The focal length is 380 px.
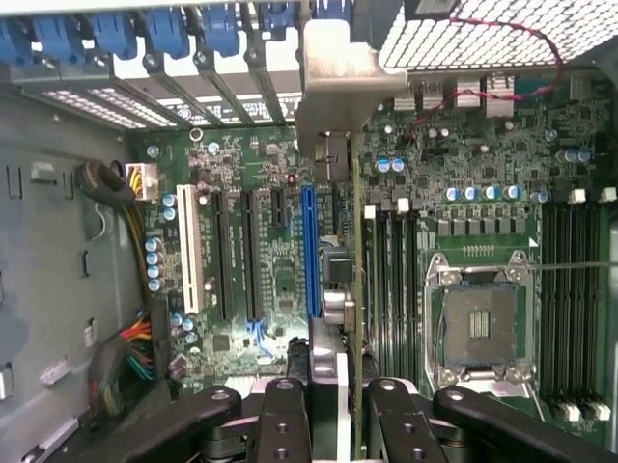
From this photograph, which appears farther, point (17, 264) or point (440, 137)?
point (440, 137)

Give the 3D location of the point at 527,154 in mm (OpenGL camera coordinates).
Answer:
(149, 55, -256)

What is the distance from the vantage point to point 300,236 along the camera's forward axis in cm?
26.3

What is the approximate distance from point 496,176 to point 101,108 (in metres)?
0.244

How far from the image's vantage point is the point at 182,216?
0.250m

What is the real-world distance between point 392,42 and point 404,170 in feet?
0.316

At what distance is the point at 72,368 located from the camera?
0.637 ft

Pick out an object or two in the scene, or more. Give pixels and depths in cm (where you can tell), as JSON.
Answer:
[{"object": "empty processor socket", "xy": [481, 324], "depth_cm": 26.5}, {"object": "motherboard", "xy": [257, 192], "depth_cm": 26.1}, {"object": "graphics card", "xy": [332, 106]}]

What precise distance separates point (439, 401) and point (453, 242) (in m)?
0.182

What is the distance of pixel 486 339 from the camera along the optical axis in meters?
0.265

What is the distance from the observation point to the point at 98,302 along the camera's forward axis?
0.220 m

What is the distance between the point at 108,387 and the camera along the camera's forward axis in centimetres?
20.3

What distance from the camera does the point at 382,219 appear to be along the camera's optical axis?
0.252 metres

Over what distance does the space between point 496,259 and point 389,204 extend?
0.089 m

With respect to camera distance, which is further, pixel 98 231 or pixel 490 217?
pixel 490 217

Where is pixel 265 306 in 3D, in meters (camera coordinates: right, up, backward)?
(-0.030, -0.049, -0.267)

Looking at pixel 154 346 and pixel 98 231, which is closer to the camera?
pixel 98 231

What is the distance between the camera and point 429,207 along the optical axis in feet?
0.853
